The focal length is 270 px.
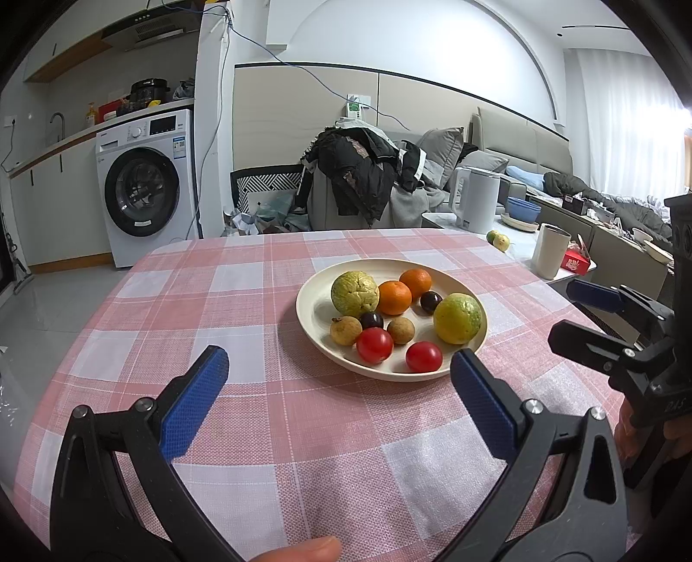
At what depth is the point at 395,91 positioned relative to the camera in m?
1.434

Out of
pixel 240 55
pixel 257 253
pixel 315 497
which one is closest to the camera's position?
pixel 315 497

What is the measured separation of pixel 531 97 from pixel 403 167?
2099 millimetres

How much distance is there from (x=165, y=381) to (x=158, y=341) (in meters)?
0.057

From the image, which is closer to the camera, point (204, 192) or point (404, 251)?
point (404, 251)

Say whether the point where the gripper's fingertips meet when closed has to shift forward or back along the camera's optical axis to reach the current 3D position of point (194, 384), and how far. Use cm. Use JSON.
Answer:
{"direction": "back", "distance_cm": 5.4}

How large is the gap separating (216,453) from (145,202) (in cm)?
137.1

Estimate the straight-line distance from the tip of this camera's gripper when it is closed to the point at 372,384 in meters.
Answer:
0.090

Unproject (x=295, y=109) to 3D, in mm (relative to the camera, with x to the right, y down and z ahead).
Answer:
(-265, -978, 1365)

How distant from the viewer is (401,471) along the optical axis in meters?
0.131

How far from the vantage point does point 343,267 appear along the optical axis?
0.322 m

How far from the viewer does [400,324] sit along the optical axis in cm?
22.7

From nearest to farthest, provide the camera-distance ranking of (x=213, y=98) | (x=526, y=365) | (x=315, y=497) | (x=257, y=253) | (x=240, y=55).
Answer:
(x=315, y=497), (x=526, y=365), (x=257, y=253), (x=213, y=98), (x=240, y=55)

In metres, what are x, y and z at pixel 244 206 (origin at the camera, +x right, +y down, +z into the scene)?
(-0.591, -0.412, 1.544)

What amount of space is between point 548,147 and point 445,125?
146.2 centimetres

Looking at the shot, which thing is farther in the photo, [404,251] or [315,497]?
[404,251]

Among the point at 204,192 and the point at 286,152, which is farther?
the point at 286,152

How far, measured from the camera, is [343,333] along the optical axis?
0.220 metres

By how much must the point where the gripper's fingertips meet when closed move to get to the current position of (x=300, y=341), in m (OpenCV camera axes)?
(-0.036, 0.029, 0.108)

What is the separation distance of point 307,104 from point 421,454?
1.691 metres

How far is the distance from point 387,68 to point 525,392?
6.151ft

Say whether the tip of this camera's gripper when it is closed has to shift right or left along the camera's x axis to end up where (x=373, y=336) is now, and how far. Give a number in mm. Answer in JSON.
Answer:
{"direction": "right", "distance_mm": 28}

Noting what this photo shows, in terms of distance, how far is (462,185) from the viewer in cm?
81.5

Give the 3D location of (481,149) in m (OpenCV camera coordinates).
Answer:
(1.012, -0.879, 1.559)

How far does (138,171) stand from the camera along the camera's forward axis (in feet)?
3.056

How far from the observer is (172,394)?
6.8 cm

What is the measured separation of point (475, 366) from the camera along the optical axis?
0.087 metres
